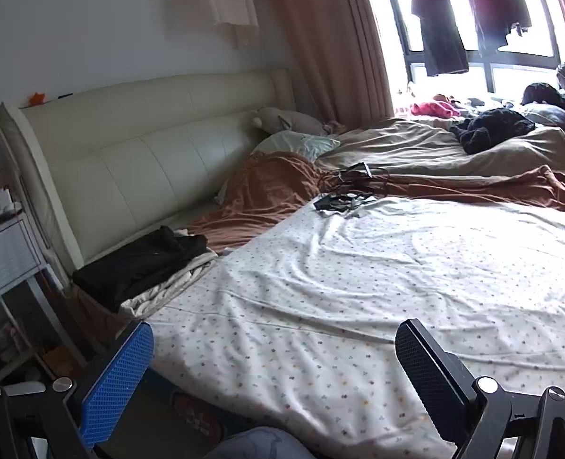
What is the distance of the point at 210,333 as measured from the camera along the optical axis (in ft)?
1.575

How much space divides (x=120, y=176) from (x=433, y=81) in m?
2.367

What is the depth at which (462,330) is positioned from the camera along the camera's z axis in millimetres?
373

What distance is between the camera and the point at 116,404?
0.072 metres

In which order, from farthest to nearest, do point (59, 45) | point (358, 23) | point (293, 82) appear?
point (293, 82), point (358, 23), point (59, 45)

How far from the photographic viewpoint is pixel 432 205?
33.56 inches

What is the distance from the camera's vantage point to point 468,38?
1.666 m

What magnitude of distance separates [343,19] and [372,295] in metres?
1.728

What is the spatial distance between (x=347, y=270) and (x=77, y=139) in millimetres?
986

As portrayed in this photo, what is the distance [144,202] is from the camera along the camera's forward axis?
102.6 cm

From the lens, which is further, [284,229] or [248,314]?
[284,229]

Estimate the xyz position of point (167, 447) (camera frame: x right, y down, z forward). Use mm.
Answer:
(-330, 631, 622)

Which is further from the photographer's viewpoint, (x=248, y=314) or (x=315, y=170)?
(x=315, y=170)

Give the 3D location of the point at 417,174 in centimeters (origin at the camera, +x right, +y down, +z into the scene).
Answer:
(51.8, -21.3, 102.0)

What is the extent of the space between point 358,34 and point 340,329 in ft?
5.690

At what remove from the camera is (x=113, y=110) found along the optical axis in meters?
0.939

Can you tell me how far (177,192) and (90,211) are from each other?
15.53 inches

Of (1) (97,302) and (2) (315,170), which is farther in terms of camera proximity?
(2) (315,170)

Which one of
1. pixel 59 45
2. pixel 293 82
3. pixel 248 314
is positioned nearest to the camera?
pixel 248 314

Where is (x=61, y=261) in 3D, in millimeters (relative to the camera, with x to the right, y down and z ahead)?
(-716, 96, 746)

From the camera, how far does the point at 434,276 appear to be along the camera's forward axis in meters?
0.518

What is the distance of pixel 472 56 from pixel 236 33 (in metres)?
1.919

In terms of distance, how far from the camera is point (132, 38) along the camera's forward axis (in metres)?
1.055
